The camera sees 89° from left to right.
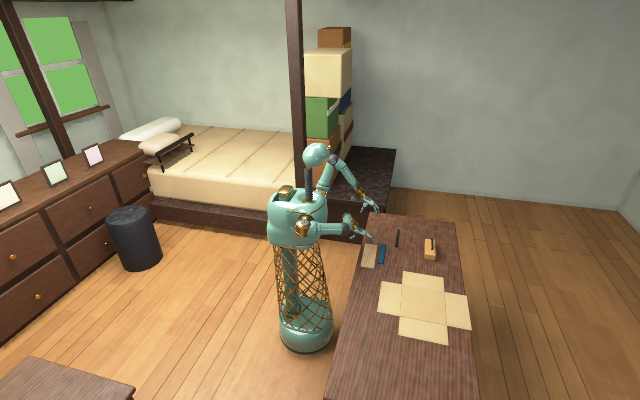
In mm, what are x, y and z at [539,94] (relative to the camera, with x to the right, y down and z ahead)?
(2323, -1116, 3468)

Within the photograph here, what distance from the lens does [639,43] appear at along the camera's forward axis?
305.7 centimetres

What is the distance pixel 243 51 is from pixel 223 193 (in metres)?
1.90

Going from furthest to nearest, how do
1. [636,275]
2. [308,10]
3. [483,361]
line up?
[308,10], [636,275], [483,361]

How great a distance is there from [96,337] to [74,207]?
1.09 metres

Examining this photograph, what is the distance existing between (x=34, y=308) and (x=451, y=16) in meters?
4.54

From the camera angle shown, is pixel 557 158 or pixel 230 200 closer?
pixel 230 200

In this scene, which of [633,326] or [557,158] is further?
[557,158]

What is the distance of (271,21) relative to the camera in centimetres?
379.9

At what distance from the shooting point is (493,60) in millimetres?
3424

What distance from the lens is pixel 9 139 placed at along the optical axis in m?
3.34

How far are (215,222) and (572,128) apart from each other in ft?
13.03

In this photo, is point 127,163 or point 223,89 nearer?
point 127,163

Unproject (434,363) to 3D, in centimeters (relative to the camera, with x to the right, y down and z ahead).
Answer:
(48.8, 69.7, 139.7)

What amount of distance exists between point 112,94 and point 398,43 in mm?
3860

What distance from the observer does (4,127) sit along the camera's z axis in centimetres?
328.2

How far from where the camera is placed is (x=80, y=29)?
390.0cm

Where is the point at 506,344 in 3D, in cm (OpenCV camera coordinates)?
(134.4, 104.2, 236.2)

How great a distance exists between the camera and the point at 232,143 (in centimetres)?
411.0

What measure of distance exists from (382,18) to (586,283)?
3204mm

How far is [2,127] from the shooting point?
128.82 inches

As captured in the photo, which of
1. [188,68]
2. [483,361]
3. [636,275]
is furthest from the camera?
[188,68]

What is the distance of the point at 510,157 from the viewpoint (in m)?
3.86
